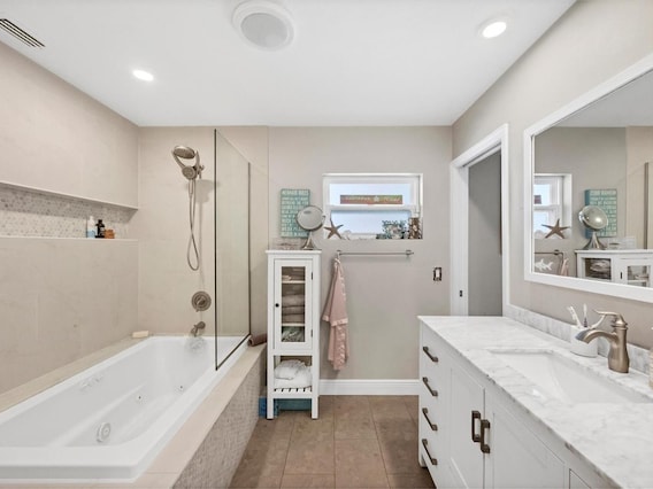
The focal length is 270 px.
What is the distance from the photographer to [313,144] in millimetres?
2428

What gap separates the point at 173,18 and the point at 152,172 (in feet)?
5.14

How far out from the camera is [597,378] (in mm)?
917

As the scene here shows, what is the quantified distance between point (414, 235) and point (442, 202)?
39 cm

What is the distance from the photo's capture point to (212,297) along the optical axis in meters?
2.49

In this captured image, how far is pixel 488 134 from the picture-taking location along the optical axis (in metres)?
1.80

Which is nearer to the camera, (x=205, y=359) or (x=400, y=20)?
(x=400, y=20)

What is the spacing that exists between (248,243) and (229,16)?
160cm

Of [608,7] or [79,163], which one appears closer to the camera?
[608,7]

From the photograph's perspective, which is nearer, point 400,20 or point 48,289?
point 400,20

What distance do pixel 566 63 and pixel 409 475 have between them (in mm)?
2301

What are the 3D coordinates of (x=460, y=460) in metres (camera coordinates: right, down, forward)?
(0.56, 0.90, 1.10)

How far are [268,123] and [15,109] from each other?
1.53 metres

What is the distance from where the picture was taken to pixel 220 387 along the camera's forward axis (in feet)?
5.49

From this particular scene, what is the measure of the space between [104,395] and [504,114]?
3170 mm

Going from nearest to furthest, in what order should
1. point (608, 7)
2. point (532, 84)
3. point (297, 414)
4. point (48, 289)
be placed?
1. point (608, 7)
2. point (532, 84)
3. point (48, 289)
4. point (297, 414)

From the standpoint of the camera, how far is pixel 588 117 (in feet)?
3.66

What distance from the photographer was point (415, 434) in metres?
1.89

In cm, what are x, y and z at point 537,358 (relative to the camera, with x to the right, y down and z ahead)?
(90, 48, 111)

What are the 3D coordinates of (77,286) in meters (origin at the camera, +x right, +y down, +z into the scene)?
(-1.74, 0.29, 1.90)

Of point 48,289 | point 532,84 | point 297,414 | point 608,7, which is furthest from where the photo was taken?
point 297,414

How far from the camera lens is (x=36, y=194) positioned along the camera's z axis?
175cm

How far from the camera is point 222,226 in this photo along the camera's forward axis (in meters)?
1.86
